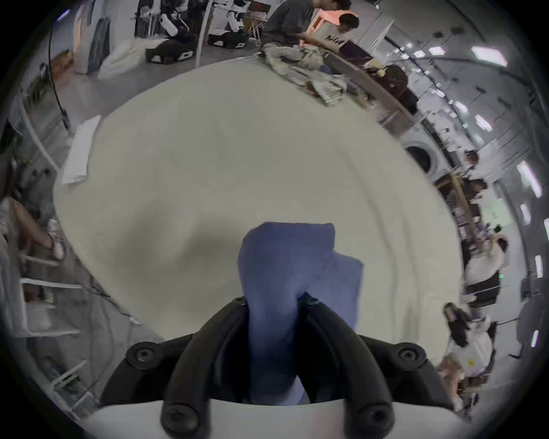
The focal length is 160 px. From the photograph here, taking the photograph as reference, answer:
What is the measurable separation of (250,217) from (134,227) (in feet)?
0.532

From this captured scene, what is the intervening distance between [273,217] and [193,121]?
0.778 ft

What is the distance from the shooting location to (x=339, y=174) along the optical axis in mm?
333

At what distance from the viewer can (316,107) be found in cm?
42.5

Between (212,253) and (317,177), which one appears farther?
(317,177)

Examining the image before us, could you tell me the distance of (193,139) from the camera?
234 millimetres

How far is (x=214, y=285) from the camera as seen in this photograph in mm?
178

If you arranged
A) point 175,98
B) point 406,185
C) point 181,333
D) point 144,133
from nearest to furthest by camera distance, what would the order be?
point 181,333
point 144,133
point 175,98
point 406,185

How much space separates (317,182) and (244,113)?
0.711 ft

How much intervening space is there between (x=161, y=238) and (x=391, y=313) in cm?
44.4

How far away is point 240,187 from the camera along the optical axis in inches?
9.28

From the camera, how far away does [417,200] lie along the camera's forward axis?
493mm

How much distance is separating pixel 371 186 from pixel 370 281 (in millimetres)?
237

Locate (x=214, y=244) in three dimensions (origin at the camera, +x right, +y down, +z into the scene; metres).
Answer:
(-0.077, 0.031, 0.195)

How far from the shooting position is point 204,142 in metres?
0.240

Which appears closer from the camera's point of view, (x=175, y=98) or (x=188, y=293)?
(x=188, y=293)

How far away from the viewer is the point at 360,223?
0.304 m

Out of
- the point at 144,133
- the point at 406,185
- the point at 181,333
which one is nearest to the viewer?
the point at 181,333

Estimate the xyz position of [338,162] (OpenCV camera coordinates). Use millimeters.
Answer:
(147, -134, 345)

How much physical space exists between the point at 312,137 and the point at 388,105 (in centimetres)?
129.7

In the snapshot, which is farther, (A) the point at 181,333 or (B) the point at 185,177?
(B) the point at 185,177

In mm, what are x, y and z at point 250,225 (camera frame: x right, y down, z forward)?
(-33, 8, 221)

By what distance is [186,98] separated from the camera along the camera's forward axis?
26.1 cm
